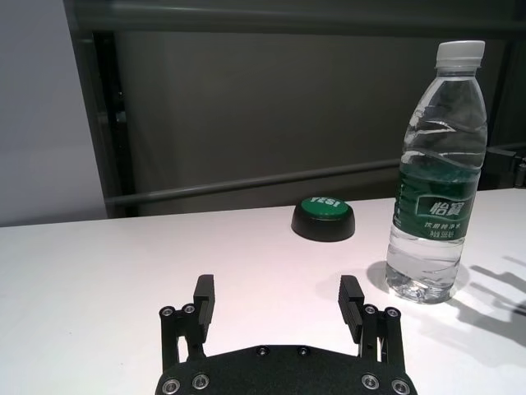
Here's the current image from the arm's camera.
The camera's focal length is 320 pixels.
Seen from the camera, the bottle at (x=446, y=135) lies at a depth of 25 centimetres.
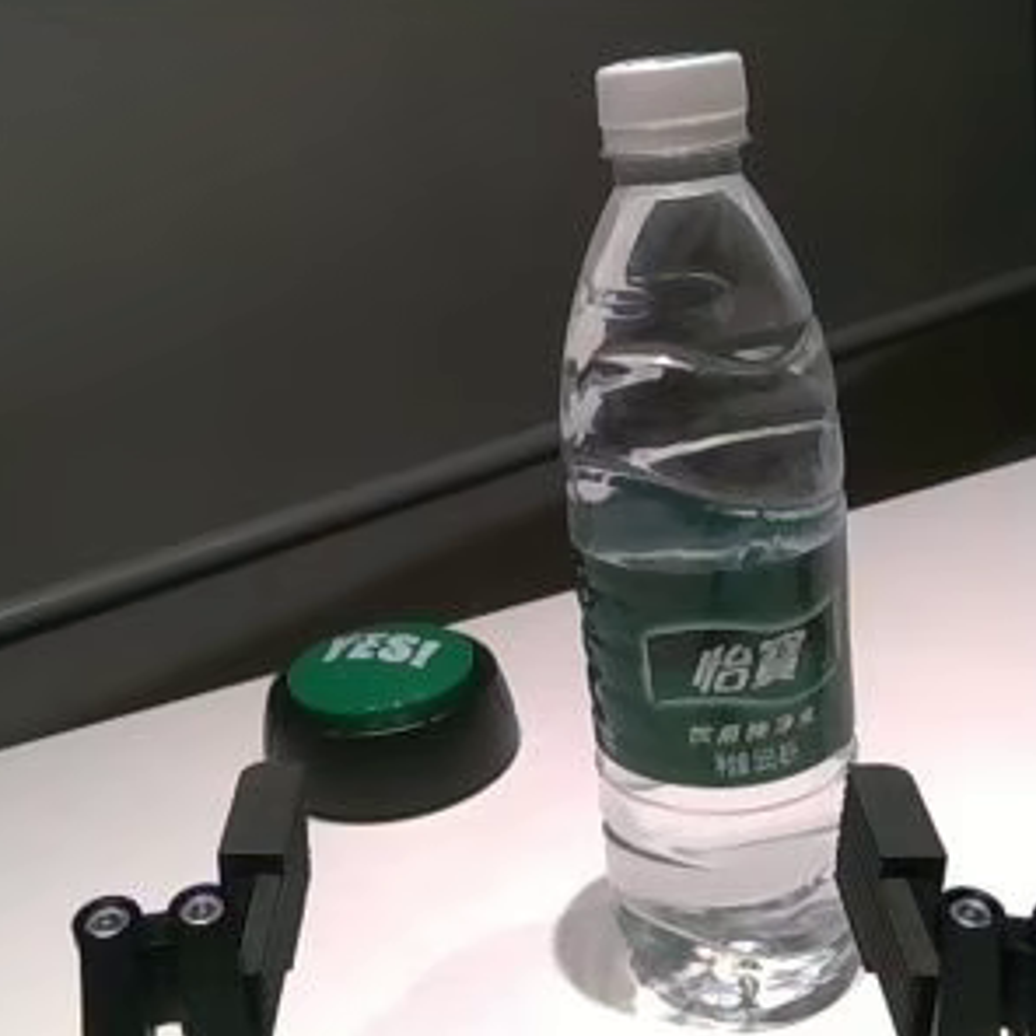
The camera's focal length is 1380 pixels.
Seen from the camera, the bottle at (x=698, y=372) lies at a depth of 29 centimetres.
